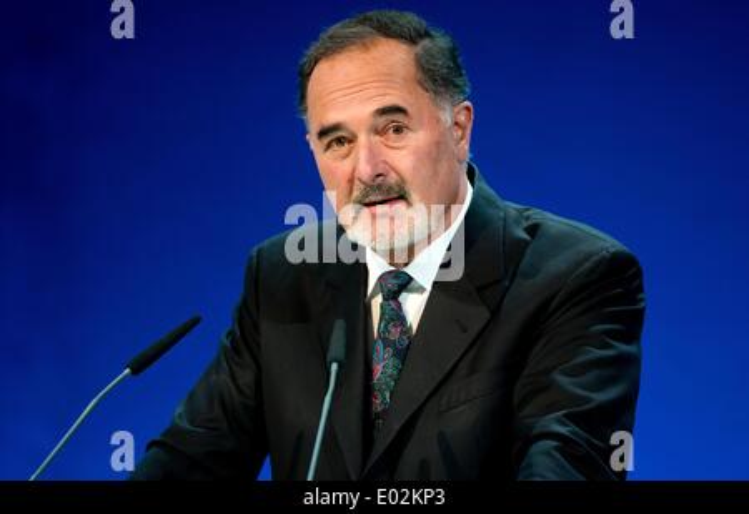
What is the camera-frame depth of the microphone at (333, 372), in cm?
367.2
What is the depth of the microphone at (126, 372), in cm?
371.8
